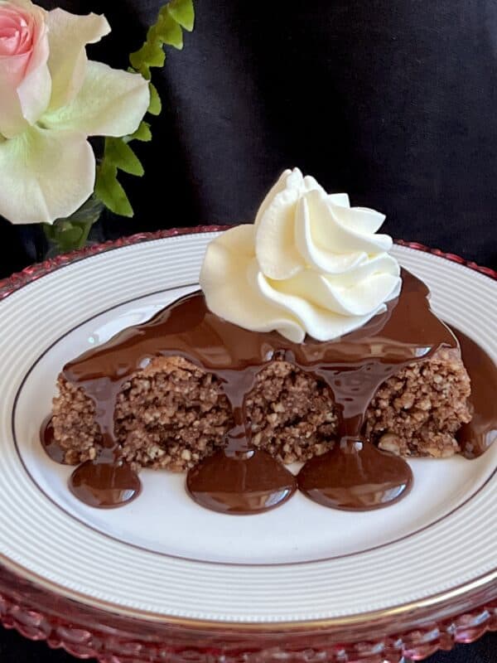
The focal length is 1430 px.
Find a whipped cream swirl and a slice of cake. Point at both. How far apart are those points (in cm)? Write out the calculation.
Whipped cream swirl: at (302, 264), depth ≈ 38.4 cm
Slice of cake: at (275, 412), depth ≈ 38.9 cm
Gap across the image ≈ 4.1 cm
Depth gap = 38.9 - 38.4 = 0.5 cm
Straight-line distance = √(gap across the image² + depth gap²) = √(4.1² + 0.5²) = 4.1 cm
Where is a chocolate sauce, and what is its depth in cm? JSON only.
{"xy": [355, 476], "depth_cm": 37.9}
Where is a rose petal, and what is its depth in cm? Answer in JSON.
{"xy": [104, 104], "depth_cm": 39.2}
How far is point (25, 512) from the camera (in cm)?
35.8
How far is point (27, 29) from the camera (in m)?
0.377
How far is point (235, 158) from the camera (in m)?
0.516
